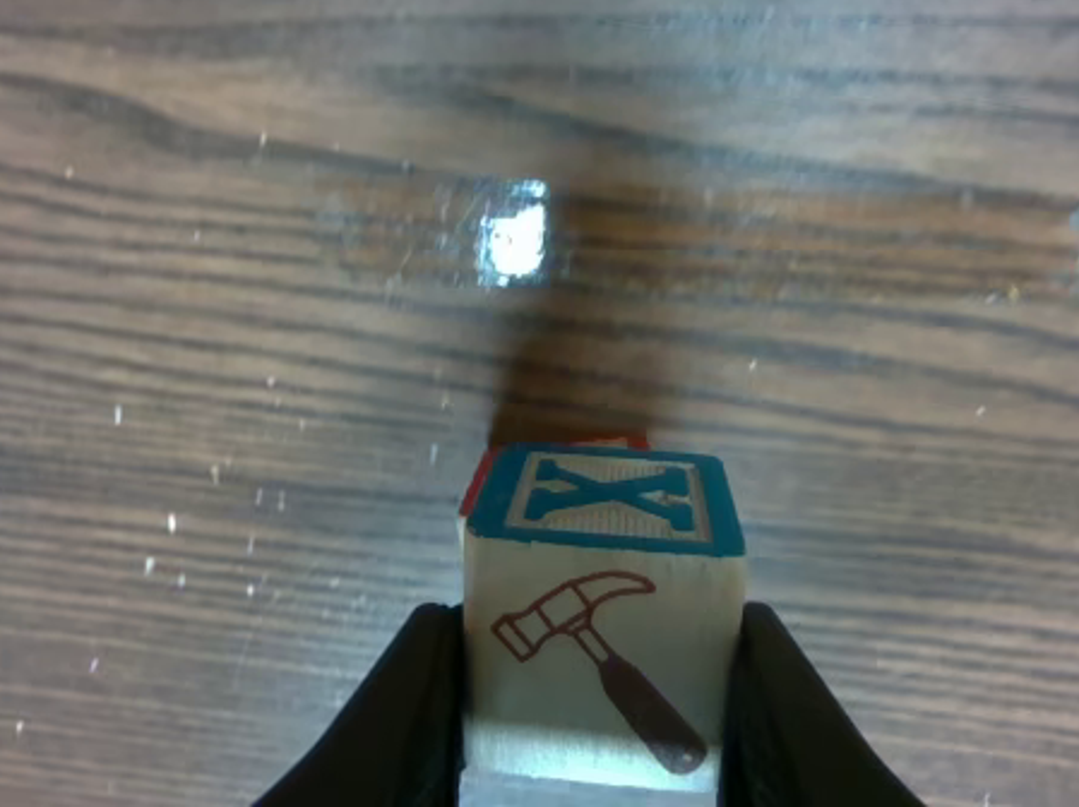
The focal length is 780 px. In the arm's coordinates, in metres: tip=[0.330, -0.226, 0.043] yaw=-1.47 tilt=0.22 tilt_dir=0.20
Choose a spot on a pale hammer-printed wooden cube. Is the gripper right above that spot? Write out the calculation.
Pale hammer-printed wooden cube: at (604, 546)
Spot straight below the gripper: (563, 653)
Gap right in the image ≈ 0.005 m
Gap up in the image ≈ 0.018 m
Image right, in the arm's axes = (cos(yaw), sin(yaw)) = (cos(-1.47), sin(-1.47)) = (0.101, -0.995)
Image up, in the arm's axes = (-sin(yaw), cos(yaw)) = (0.995, 0.101)
Move = gap right * image right + gap up * image up = 0.005 * (0.101, -0.995) + 0.018 * (0.995, 0.101) = (0.018, -0.003) m
New position = tip + move = (0.330, -0.226) + (0.018, -0.003) = (0.348, -0.229) m
Length of the move = sqrt(0.018^2 + (-0.003)^2) = 0.018 m
Lined up (within 0.02 m)? 0.018 < 0.02, so yes
